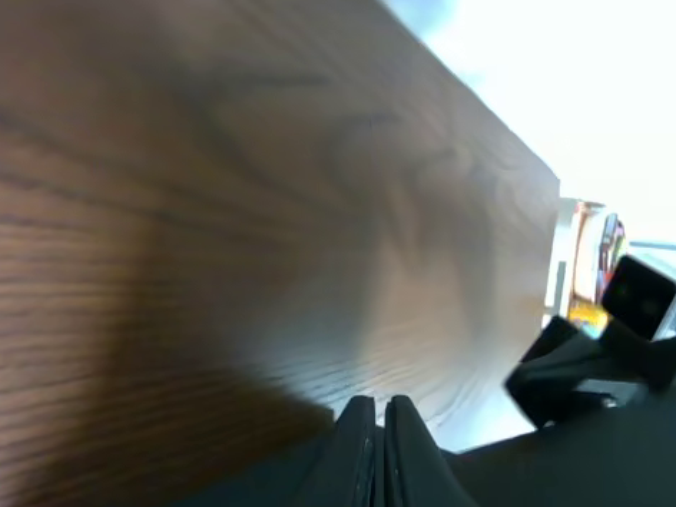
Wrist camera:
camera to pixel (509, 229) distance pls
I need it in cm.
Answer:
62.8 cm
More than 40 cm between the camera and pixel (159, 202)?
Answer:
nope
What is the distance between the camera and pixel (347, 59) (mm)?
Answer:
283 mm
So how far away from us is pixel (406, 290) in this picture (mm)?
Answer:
389 mm
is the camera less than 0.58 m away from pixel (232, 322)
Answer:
yep
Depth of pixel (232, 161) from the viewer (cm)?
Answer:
22.2 cm
